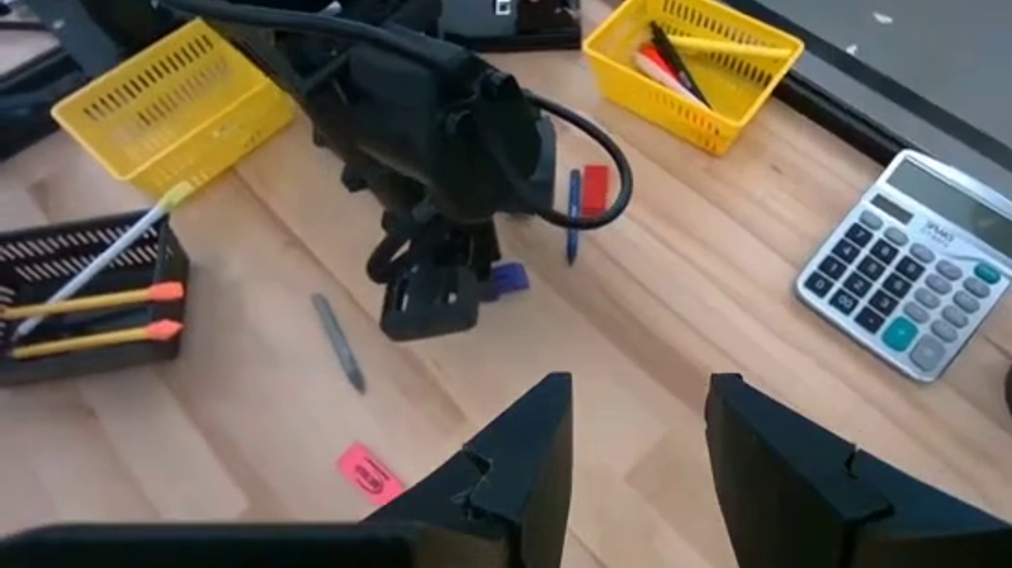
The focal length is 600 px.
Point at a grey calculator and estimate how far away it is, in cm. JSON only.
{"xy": [905, 279], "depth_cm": 43.6}
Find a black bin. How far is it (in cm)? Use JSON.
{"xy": [47, 253], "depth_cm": 44.6}
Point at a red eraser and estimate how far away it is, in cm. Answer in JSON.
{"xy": [596, 175], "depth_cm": 50.3}
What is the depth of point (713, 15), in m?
0.525
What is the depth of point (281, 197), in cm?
50.7
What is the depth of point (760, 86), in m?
0.542
